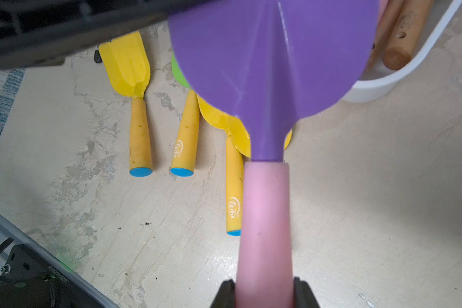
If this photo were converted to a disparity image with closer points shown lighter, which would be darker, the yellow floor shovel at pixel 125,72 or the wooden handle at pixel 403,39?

The yellow floor shovel.

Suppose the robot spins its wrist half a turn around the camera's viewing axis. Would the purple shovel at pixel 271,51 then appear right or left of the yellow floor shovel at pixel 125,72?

Left.

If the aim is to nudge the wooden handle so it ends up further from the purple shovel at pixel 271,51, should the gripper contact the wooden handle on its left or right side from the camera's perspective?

Left.

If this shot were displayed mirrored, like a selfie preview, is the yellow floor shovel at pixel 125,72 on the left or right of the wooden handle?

Right.

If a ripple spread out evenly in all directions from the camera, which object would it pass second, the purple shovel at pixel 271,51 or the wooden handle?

The wooden handle.

